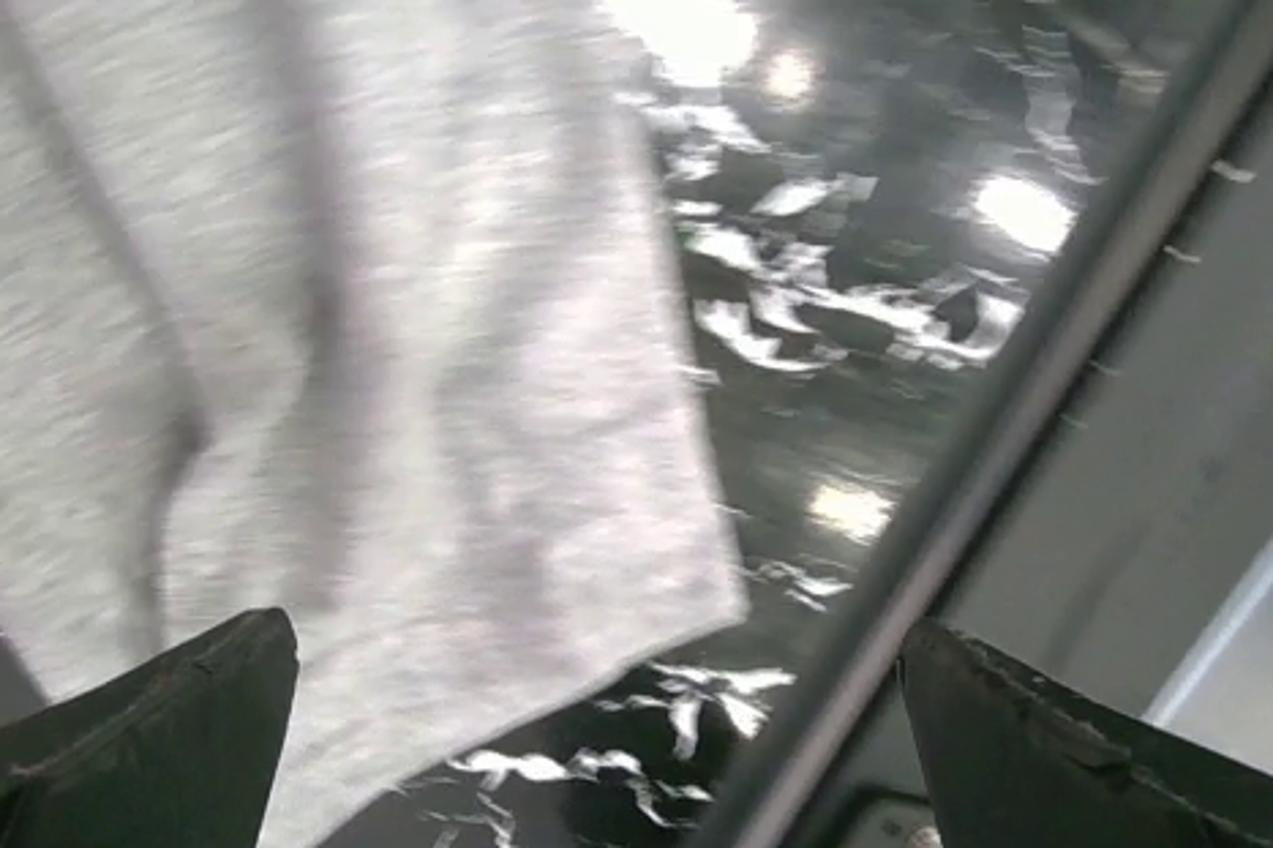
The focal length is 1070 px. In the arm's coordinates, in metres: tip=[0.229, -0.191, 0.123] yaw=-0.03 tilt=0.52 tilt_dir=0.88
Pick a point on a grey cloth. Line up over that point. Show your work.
Grey cloth: pixel (205, 252)
Spot straight below the gripper: (440, 381)
Gap right in the image ≈ -0.047 m
Gap up in the image ≈ 0.035 m
Image right, in the arm's axes = (cos(yaw), sin(yaw)) = (cos(-0.03), sin(-0.03)) = (1.000, -0.030)
Image up, in the arm's axes = (-sin(yaw), cos(yaw)) = (0.030, 1.000)
Move = gap right * image right + gap up * image up = -0.047 * (1.000, -0.030) + 0.035 * (0.030, 1.000) = (-0.046, 0.036) m
New position = tip + move = (0.229, -0.191) + (-0.046, 0.036) = (0.183, -0.155) m
Distance to move = sqrt((-0.046)^2 + 0.036^2) = 0.058 m
Lined up before moving (within 0.02 m)? 0.058 >= 0.02, so no
